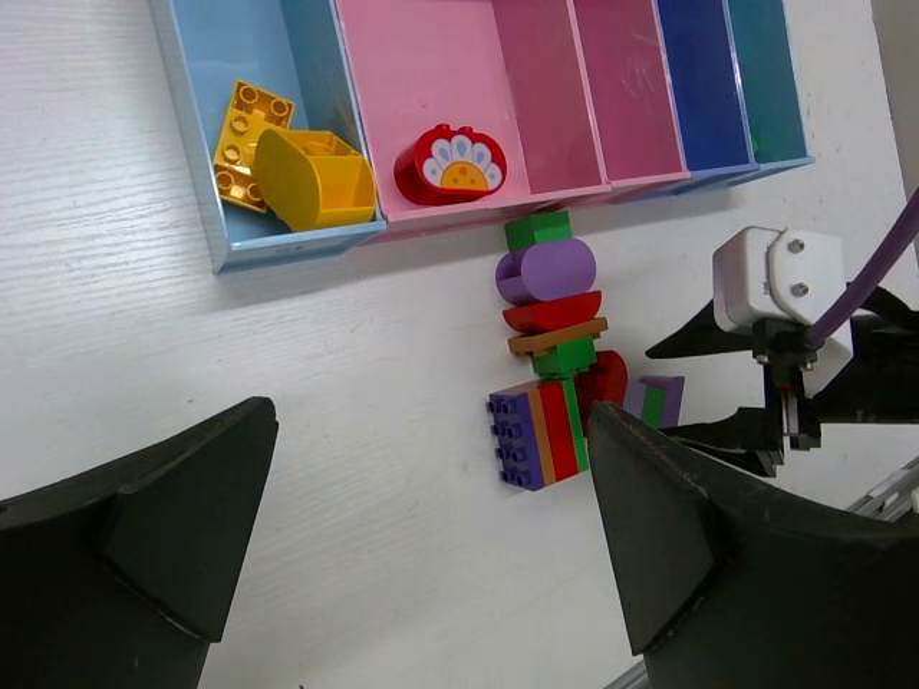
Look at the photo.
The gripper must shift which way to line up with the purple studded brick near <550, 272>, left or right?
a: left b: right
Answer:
b
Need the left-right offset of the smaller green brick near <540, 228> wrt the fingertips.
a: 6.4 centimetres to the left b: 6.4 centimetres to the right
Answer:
b
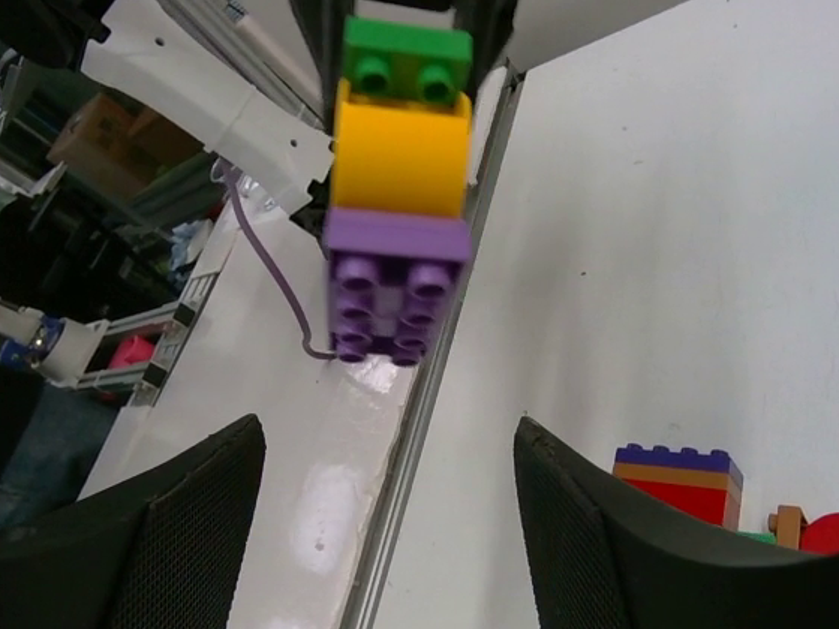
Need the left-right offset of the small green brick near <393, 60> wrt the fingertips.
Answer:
0.1 centimetres to the right.
